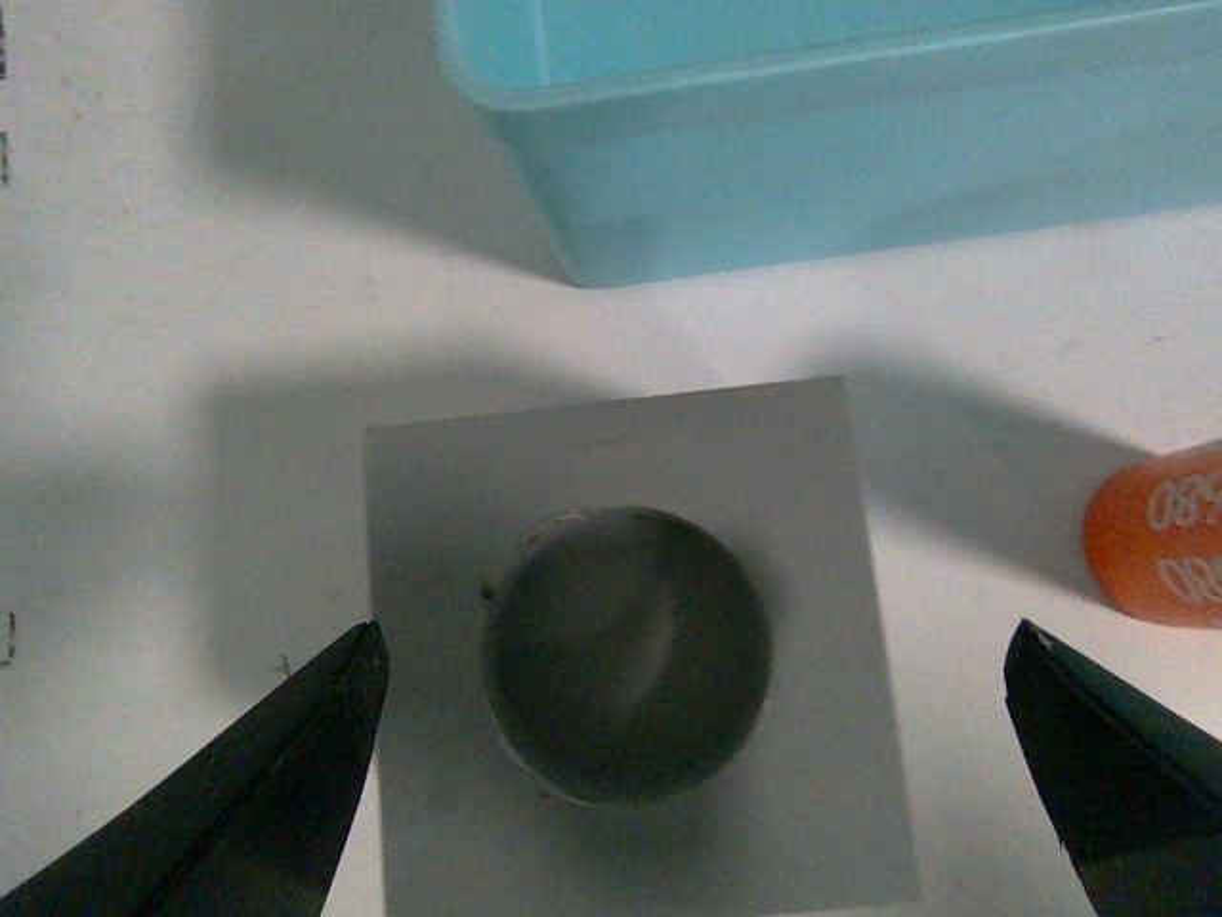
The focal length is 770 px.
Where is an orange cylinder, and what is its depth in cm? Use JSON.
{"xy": [1152, 530], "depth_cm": 17.6}
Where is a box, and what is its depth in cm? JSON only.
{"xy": [684, 134], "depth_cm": 13.8}
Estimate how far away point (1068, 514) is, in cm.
20.7
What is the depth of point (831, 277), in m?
0.222
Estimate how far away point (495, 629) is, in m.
0.135
